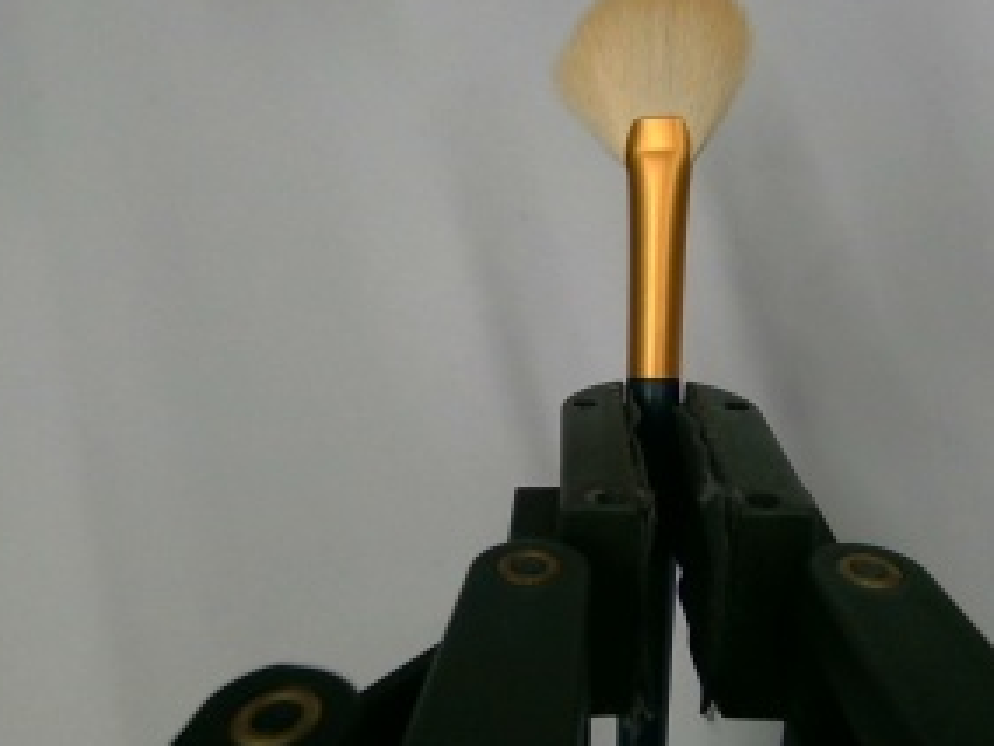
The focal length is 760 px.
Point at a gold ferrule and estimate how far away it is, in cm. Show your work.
Pixel: (656, 152)
Edges: (658, 117), (658, 376)
Apparent size = 376 - 117 = 259 px
Real size ≈ 2.8 cm
Distance from the camera = focal length · real size / apparent size = 760 · 2.8 / 259 = 8.2 cm
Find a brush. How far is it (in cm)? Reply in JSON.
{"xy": [652, 64], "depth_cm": 8.2}
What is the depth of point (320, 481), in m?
0.168
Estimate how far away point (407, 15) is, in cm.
19.0
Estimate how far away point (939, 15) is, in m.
0.180
